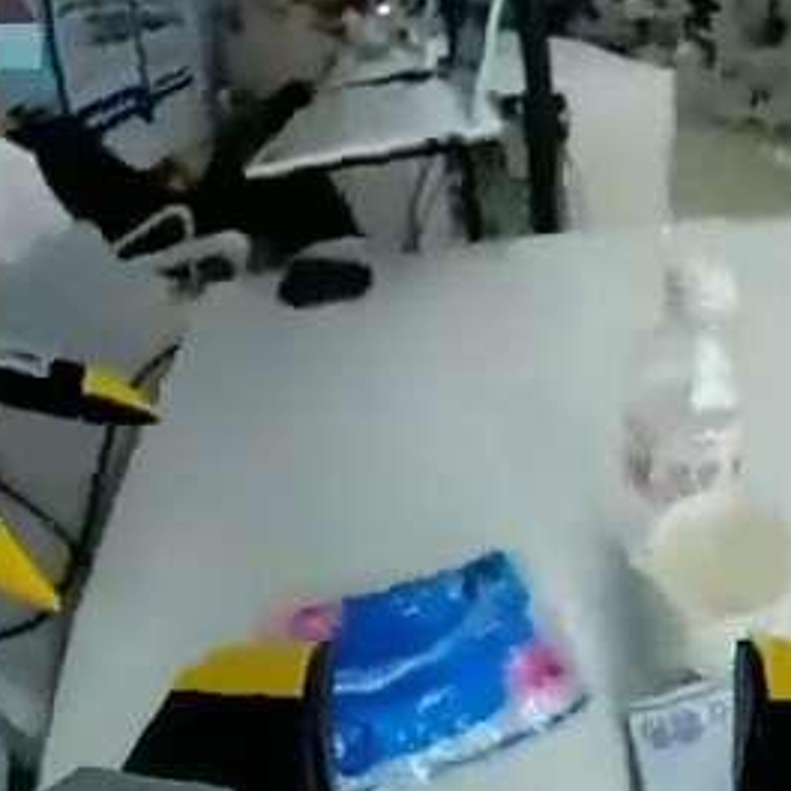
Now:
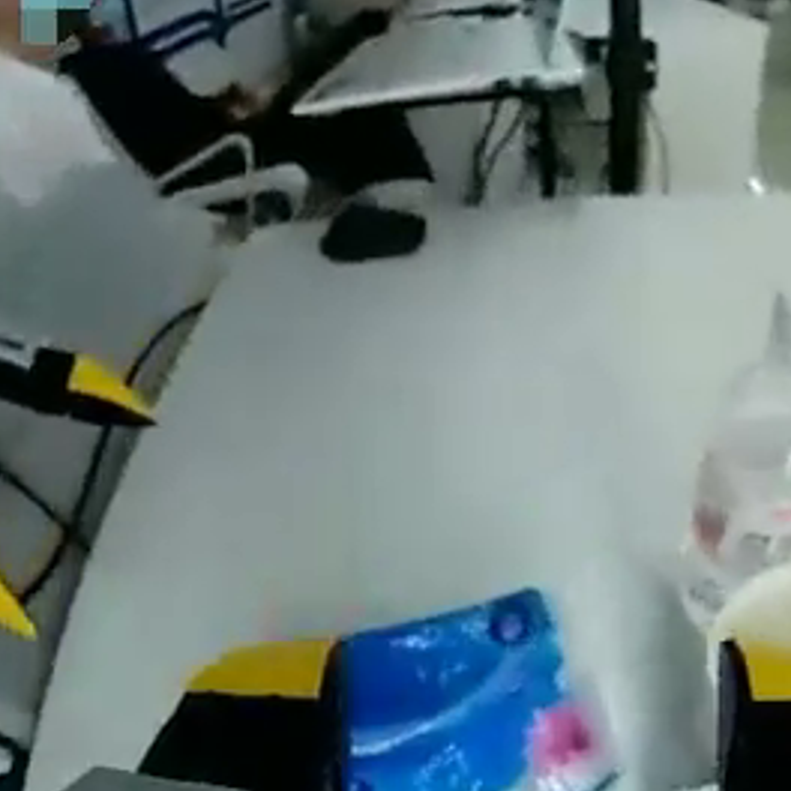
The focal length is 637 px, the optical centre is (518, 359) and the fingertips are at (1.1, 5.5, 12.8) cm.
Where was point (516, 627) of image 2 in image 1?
[487, 584]
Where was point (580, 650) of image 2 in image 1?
[545, 593]
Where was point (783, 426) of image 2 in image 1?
[687, 373]
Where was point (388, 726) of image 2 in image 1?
[382, 666]
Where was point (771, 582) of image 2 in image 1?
[692, 508]
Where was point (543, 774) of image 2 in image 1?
[524, 699]
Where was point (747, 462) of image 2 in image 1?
[661, 410]
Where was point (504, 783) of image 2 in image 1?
[490, 709]
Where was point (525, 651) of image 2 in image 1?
[497, 594]
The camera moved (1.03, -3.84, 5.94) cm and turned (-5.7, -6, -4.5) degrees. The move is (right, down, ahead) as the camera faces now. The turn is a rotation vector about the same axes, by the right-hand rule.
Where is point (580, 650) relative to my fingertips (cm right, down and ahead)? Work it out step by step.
Same point in image 1: (545, 593)
Lens distortion: too large to triangulate
Depth by eye ≈ 27.4 cm
Right of the camera ≈ 2.9 cm
Down from the camera ≈ 13.6 cm
Offset = (right, down, depth) - fingertips = (2.9, 13.6, 27.4) - (1.1, 5.5, 12.8) = (1.8, 8.1, 14.6) cm
Between the fingers? no
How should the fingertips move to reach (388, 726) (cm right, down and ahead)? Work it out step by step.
Same point in image 1: (382, 666)
Lens distortion: too large to triangulate
Depth by eye ≈ 22.0 cm
Right of the camera ≈ -5.2 cm
Down from the camera ≈ 14.7 cm
Offset = (right, down, depth) - fingertips = (-5.2, 14.7, 22.0) - (1.1, 5.5, 12.8) = (-6.3, 9.2, 9.2) cm
Between the fingers? no
